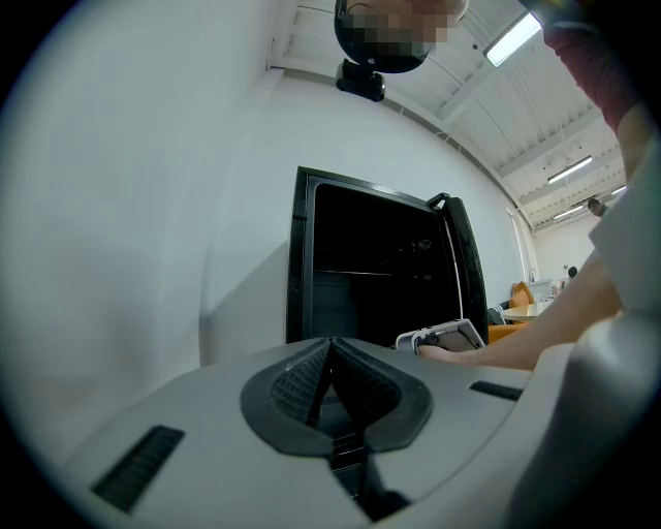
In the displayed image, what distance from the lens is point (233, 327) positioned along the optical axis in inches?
19.72

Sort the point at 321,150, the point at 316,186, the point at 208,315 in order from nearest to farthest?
1. the point at 316,186
2. the point at 208,315
3. the point at 321,150

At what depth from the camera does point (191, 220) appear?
0.479m

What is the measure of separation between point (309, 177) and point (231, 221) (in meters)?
0.467

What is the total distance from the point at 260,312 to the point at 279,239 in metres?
0.298

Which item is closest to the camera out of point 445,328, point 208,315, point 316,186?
point 445,328

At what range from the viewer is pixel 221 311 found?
498 millimetres

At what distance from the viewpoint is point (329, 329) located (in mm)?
529

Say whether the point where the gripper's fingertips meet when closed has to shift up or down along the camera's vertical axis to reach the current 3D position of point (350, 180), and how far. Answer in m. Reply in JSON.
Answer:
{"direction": "up", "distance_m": 0.231}

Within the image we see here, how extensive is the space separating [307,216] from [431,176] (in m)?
1.208

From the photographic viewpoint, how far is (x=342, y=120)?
835mm

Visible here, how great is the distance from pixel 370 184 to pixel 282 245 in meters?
0.423

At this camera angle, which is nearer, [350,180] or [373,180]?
[350,180]

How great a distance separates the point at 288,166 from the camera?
67.9cm

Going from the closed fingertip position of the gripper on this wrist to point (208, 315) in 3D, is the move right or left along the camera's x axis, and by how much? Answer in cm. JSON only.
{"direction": "left", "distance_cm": 46.0}

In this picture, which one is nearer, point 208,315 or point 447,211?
point 447,211

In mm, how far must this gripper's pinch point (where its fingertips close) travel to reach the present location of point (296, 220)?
195

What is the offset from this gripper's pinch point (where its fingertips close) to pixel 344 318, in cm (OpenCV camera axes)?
(4.5, 14.8, 44.0)

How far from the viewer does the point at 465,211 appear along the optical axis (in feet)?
1.054

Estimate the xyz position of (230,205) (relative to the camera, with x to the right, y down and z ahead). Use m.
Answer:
(-0.420, -0.249, 0.574)

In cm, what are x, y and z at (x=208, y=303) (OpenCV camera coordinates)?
(-45.4, 14.8, 48.6)

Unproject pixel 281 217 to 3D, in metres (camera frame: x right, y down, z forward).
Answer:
(-0.206, -0.197, 0.633)

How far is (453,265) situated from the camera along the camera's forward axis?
325 mm

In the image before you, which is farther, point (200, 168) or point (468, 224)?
point (200, 168)

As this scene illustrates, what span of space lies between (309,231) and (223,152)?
2.434 ft

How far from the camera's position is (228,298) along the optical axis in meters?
0.518

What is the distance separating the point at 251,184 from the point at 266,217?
0.187 meters
